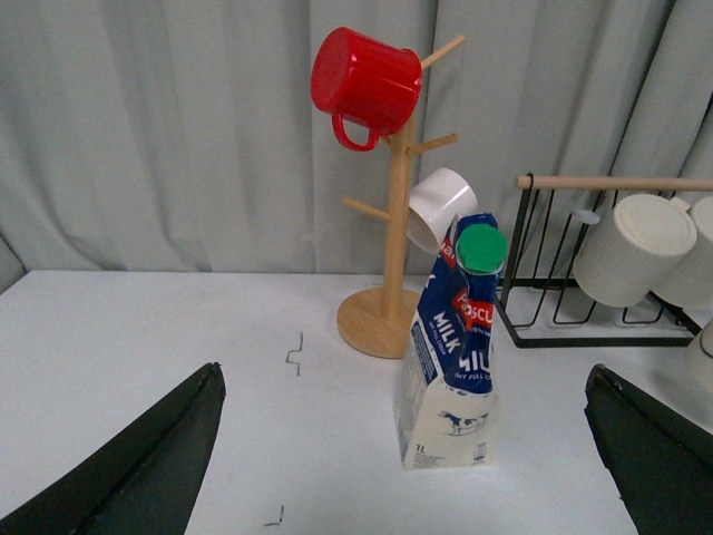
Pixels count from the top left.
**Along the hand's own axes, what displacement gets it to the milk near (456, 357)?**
right by 6.0cm; down by 13.5cm; forward by 16.1cm

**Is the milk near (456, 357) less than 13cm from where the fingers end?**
no

